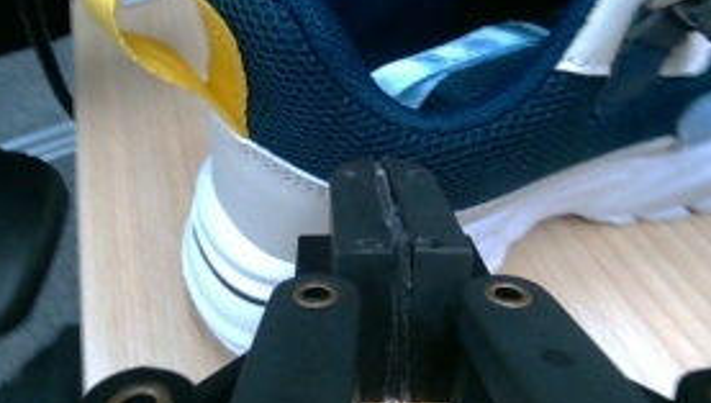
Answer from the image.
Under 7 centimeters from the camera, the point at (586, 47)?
no
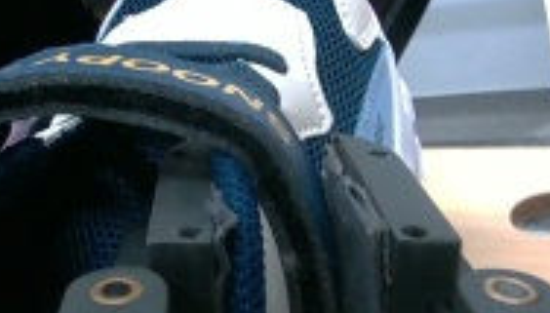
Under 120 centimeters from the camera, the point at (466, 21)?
no
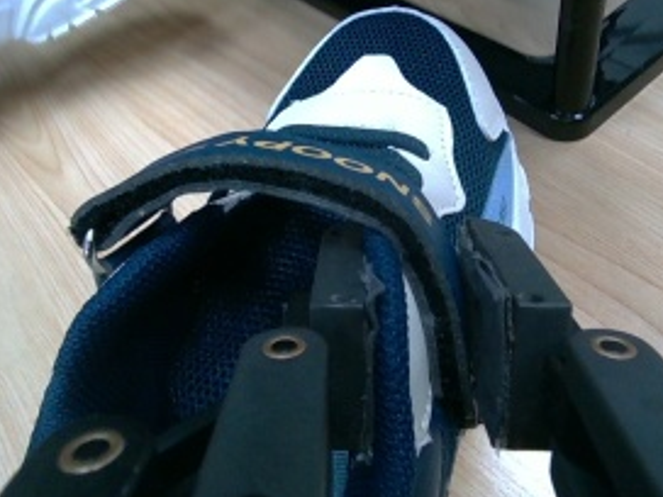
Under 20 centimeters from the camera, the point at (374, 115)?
yes
